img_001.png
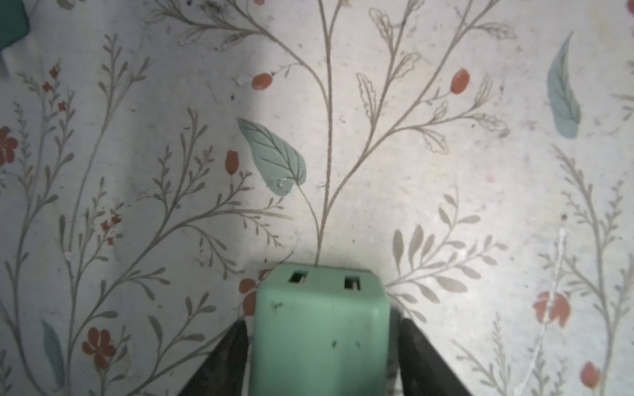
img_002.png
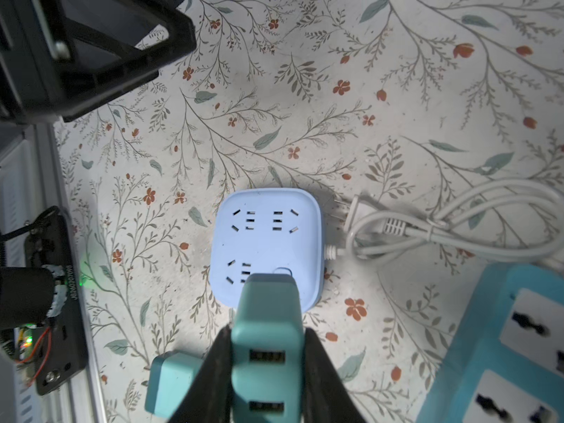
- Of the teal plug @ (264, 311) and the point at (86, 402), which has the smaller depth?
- the teal plug @ (264, 311)
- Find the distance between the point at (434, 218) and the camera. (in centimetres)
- roughly 19.5 centimeters
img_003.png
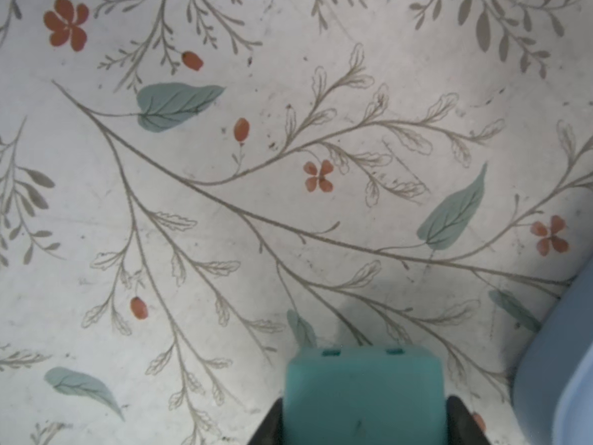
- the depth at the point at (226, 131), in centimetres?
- roughly 13.4 centimeters
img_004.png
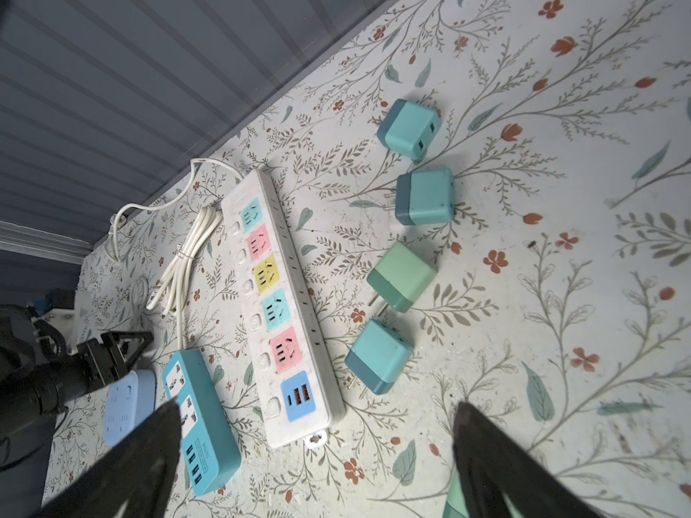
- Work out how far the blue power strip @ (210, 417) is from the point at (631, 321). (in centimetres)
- roughly 39.0 centimeters
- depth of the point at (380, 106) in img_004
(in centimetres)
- roughly 33.5 centimeters
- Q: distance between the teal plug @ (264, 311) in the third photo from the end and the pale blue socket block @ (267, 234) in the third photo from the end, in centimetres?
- roughly 11.7 centimeters
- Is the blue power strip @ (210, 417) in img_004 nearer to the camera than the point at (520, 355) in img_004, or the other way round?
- the point at (520, 355) in img_004
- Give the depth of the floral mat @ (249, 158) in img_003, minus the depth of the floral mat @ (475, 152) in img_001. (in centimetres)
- 4.0 centimeters
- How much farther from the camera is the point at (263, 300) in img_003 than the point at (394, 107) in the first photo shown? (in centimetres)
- 3.5 centimeters
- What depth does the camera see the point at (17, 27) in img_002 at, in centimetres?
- roughly 7.5 centimeters
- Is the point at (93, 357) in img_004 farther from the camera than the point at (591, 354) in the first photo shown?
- yep
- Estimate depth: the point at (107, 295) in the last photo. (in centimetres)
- roughly 58.9 centimeters
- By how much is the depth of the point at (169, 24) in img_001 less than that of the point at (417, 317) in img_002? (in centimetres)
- 8.5 centimeters
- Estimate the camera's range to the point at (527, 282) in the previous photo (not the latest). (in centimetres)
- roughly 10.8 centimeters
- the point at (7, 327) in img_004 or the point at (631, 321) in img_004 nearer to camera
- the point at (631, 321) in img_004
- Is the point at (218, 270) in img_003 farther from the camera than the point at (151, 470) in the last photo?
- yep
